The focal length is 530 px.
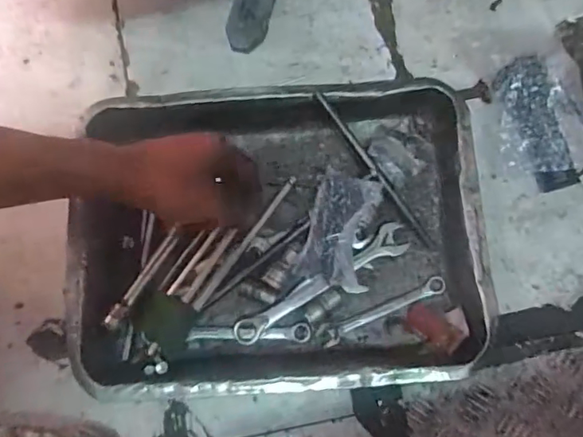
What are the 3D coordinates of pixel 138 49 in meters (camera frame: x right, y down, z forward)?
(-0.176, -0.194, 0.612)

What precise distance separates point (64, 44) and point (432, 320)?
0.51 m

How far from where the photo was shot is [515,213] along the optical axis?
562 mm

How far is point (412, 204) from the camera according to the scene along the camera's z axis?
556 mm

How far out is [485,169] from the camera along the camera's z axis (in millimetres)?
568

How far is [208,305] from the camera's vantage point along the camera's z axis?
52.2 cm

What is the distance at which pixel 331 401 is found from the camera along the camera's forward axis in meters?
0.52

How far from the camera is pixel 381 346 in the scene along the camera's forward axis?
52.5cm

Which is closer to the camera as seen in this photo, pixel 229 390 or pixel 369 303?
pixel 229 390

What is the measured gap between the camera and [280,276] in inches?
20.55

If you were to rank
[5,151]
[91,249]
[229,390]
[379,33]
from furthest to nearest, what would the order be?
1. [379,33]
2. [91,249]
3. [229,390]
4. [5,151]

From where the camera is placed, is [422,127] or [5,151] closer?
[5,151]

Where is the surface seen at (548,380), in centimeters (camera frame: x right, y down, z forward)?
(24.7, 15.6, 51.4)

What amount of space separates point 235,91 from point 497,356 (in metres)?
0.36

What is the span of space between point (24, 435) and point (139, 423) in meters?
0.10

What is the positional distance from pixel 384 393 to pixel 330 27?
40.3 centimetres

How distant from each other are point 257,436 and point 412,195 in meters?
0.29

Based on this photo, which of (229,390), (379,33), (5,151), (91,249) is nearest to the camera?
(5,151)

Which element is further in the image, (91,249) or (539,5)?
(539,5)

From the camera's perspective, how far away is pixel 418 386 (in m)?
0.51

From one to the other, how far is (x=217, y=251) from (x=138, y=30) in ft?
0.93

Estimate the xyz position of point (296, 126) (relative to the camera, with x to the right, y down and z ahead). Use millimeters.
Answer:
(6, -98, 568)

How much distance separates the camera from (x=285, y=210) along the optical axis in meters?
0.56
